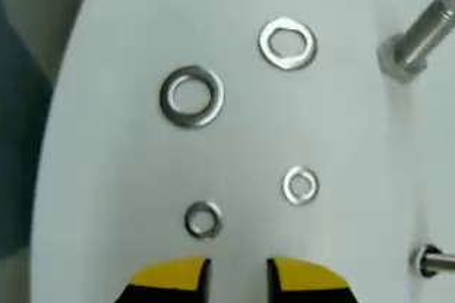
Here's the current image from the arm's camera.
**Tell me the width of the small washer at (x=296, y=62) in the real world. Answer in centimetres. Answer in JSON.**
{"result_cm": 3.4}

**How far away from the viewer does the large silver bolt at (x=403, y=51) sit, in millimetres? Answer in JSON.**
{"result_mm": 159}

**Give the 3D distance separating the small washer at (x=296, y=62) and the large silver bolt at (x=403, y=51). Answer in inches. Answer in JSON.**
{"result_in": 2.6}

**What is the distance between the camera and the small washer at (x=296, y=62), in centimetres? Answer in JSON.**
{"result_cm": 17.6}

